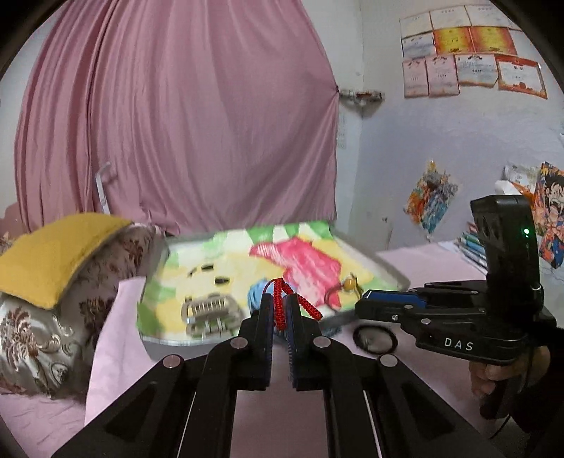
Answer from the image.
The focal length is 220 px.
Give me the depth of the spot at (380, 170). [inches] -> 50.4 inches
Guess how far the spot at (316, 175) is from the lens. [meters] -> 1.374 meters
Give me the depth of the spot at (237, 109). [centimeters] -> 103.2 centimeters
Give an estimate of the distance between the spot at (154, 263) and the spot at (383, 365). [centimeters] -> 32.0 centimeters
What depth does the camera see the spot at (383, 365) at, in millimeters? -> 59 millimeters
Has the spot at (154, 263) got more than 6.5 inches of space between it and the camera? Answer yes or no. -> Yes
